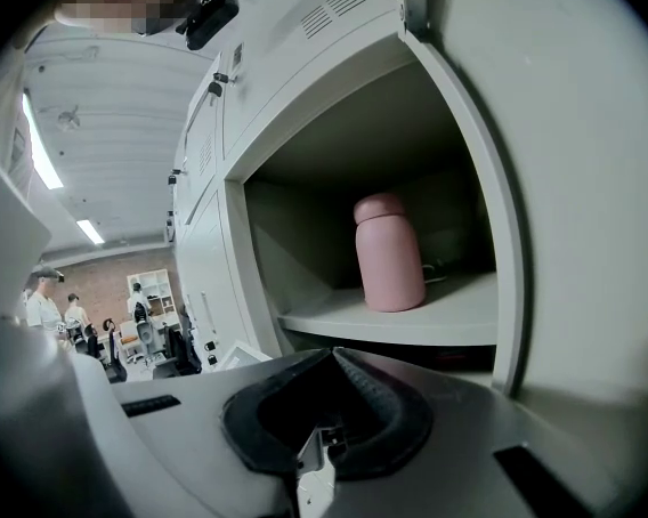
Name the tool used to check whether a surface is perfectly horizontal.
A spirit level
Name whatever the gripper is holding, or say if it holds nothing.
Nothing
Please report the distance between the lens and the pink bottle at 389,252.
Roughly 175 millimetres.
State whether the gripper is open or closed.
Open
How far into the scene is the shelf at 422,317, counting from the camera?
Roughly 147 millimetres.
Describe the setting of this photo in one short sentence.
It is an indoor room with pale lockers, a brick wall and people in the background.
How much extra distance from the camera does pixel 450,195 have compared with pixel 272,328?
Roughly 131 millimetres.
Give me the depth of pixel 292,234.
Roughly 324 millimetres.
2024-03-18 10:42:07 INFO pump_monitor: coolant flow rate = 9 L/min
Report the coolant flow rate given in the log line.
The coolant flow rate is 9 L/min.
